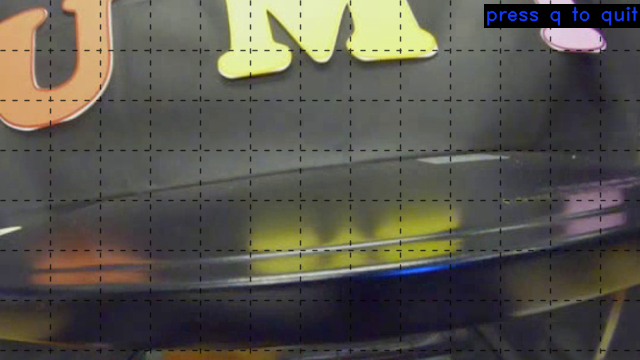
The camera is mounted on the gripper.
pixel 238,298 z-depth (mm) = 71
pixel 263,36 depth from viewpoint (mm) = 575
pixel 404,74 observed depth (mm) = 579
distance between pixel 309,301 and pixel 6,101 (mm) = 776
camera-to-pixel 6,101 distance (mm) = 536
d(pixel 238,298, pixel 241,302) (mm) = 1
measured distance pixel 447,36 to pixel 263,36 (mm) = 306
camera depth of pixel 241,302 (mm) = 71
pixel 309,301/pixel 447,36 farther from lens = pixel 447,36
